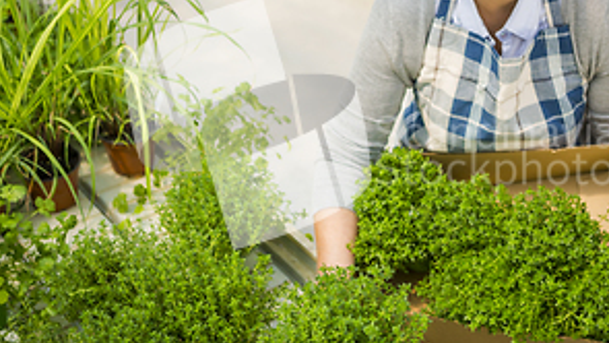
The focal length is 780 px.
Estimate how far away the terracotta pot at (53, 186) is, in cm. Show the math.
Opposite edges: (72, 157), (71, 207)
Actual span ≈ 13.1 cm
Apparent span = √((72 − 71)² + (207 − 157)²) = 50 px
Distance = focal length × actual span / apparent span = 780 × 13.1 / 50 = 204.4 cm
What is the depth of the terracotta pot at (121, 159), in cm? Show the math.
Opposite edges: (103, 141), (144, 174)
Actual span ≈ 14.7 cm
Apparent span = √((144 − 103)² + (174 − 141)²) = 53 px
Distance = focal length × actual span / apparent span = 780 × 14.7 / 53 = 216.3 cm
